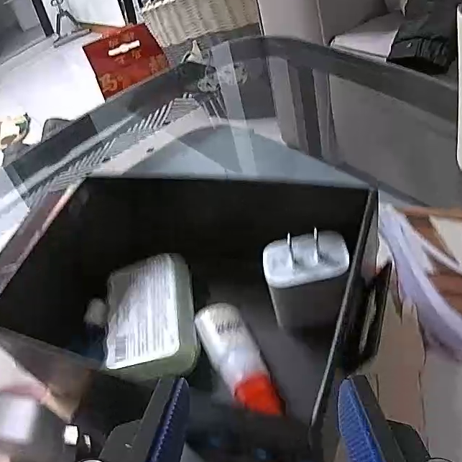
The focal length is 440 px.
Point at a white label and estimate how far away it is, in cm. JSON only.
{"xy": [148, 317], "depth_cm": 23.7}
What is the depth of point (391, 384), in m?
0.212
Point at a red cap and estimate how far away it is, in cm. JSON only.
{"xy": [257, 394], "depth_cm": 19.9}
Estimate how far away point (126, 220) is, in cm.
26.7
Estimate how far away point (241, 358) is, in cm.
21.4
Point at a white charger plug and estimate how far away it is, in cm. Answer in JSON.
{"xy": [306, 271], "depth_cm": 21.1}
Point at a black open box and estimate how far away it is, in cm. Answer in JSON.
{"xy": [344, 314], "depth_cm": 15.8}
